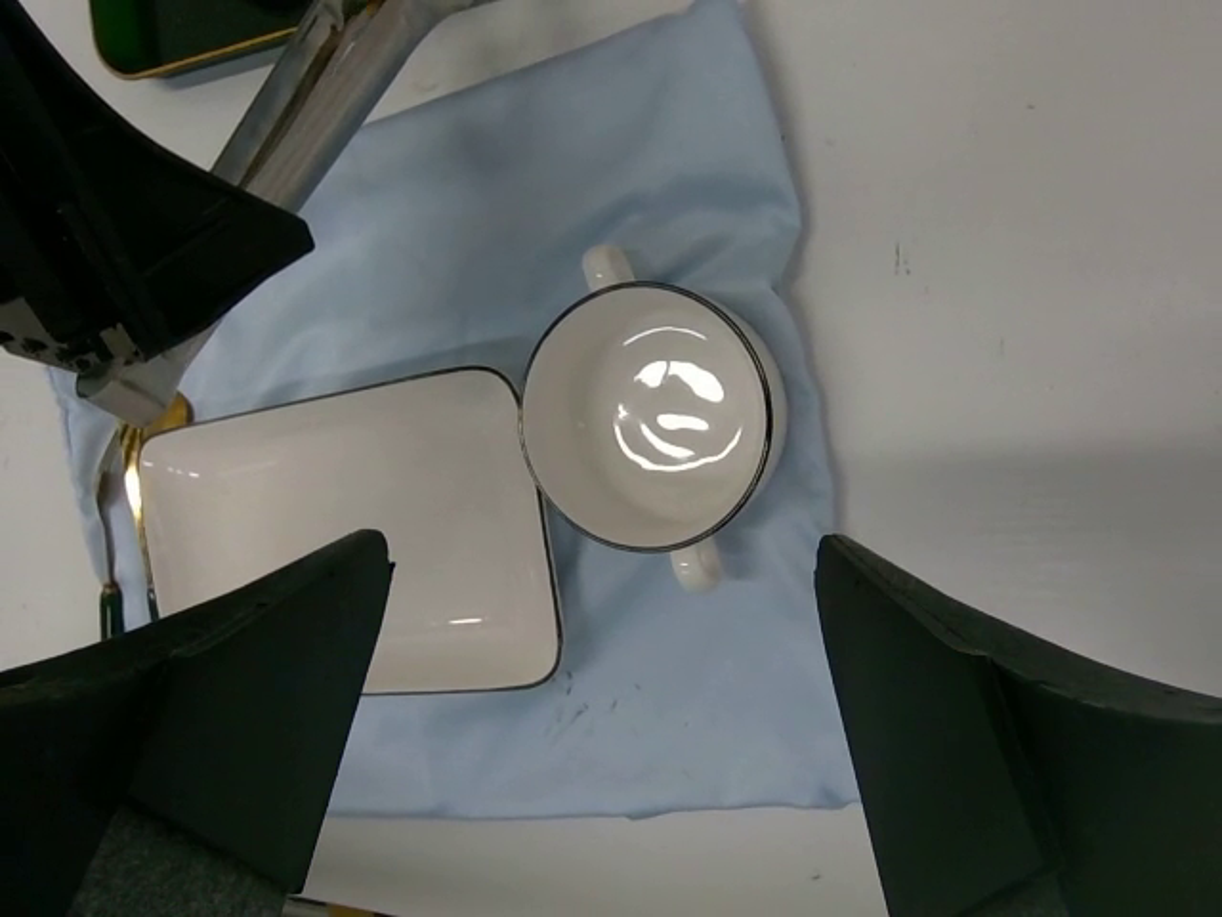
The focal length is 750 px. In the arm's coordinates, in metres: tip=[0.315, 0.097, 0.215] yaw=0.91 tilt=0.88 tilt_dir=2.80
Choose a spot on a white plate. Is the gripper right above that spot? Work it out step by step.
White plate: pixel (413, 459)
Spot straight below the gripper: (748, 485)
Error right in the picture ~ -0.174 m
Error up in the picture ~ 0.004 m
Picture right, in the arm's axes = (cos(yaw), sin(yaw)) = (cos(0.91), sin(0.91)) = (0.614, 0.790)
Picture up, in the arm's axes = (-sin(yaw), cos(yaw)) = (-0.790, 0.614)
Move = error right * picture right + error up * picture up = -0.174 * (0.614, 0.790) + 0.004 * (-0.790, 0.614) = (-0.110, -0.135) m
New position = tip + move = (0.315, 0.097) + (-0.110, -0.135) = (0.205, -0.038) m
Length of the move = sqrt((-0.110)**2 + (-0.135)**2) = 0.174 m
Lined up (within 0.02 m)? 0.174 >= 0.02, so no
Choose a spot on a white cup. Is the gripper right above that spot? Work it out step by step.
White cup: pixel (655, 392)
Spot straight below the gripper: (748, 485)
Error right in the picture ~ -0.049 m
Error up in the picture ~ 0.037 m
Picture right, in the arm's axes = (cos(yaw), sin(yaw)) = (cos(0.91), sin(0.91)) = (0.614, 0.790)
Picture up, in the arm's axes = (-sin(yaw), cos(yaw)) = (-0.790, 0.614)
Move = error right * picture right + error up * picture up = -0.049 * (0.614, 0.790) + 0.037 * (-0.790, 0.614) = (-0.059, -0.016) m
New position = tip + move = (0.315, 0.097) + (-0.059, -0.016) = (0.256, 0.081) m
Length of the move = sqrt((-0.059)**2 + (-0.016)**2) = 0.061 m
Lined up (within 0.02 m)? 0.061 >= 0.02, so no
